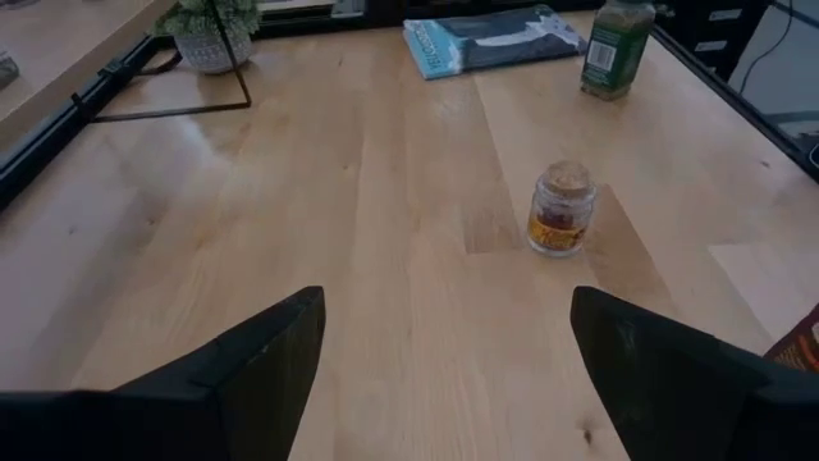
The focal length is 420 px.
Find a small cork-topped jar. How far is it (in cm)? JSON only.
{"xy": [564, 196], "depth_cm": 26.1}
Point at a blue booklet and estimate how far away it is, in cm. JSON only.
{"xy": [458, 45], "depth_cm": 54.2}
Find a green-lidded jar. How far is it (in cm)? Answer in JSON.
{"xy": [623, 19], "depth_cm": 38.8}
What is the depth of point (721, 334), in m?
0.242
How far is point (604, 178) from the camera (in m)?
0.348
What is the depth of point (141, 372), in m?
0.254
